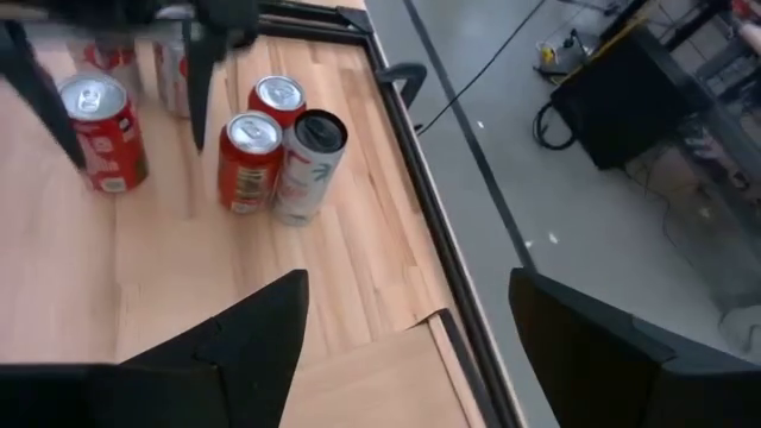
Q: Are you pointing at the silver can seen at (x=315, y=136) closely enough that the miss is under 1.4 inches?
A: Nope
Q: Along the approach direction, how far is the red can seen at (x=96, y=99) past the fingertips in inches? Just the number.
A: 10.3
Q: Is the red can seen at (x=96, y=99) on the left or right of the gripper as seen in the photo?
A: left
Q: How far forward until the jaws are level with the silver can seen at (x=315, y=136) in inches? Just the number.
A: 11.2
Q: Does the hand have to go higher or lower in its camera image to point at the red can seen at (x=96, y=99)?
A: up
